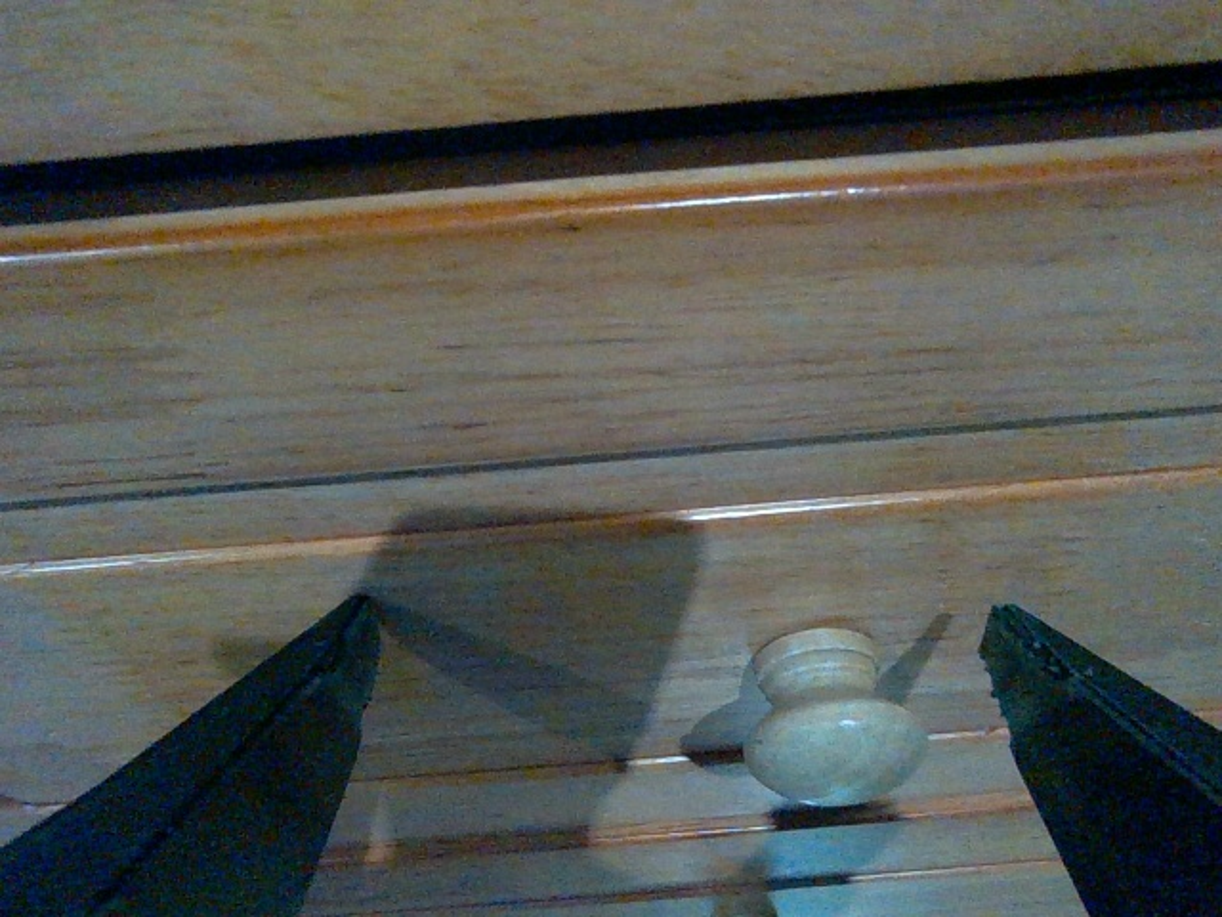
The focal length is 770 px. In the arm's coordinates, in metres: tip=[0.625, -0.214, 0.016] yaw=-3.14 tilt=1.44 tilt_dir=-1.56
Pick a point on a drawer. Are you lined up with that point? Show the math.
Drawer: pixel (575, 325)
Going straight down, the gripper lands at: (677, 629)
Offset right in the picture ≈ -0.010 m
Offset up in the picture ≈ -0.003 m
Picture right, in the arm's axes = (cos(yaw), sin(yaw)) = (cos(-3.14), sin(-3.14)) = (-1.000, -0.002)
Picture up, in the arm's axes = (-sin(yaw), cos(yaw)) = (0.002, -1.000)
Move = offset right × picture right + offset up × picture up = -0.010 × (-1.000, -0.002) + (-0.003) × (0.002, -1.000) = (0.010, 0.003) m
Target = tip + move = (0.625, -0.214) + (0.010, 0.003) = (0.635, -0.211) m
Distance to move = √(0.010² + 0.003²) = 0.010 m
Lined up (within 0.02 m)? 0.010 < 0.02, so yes
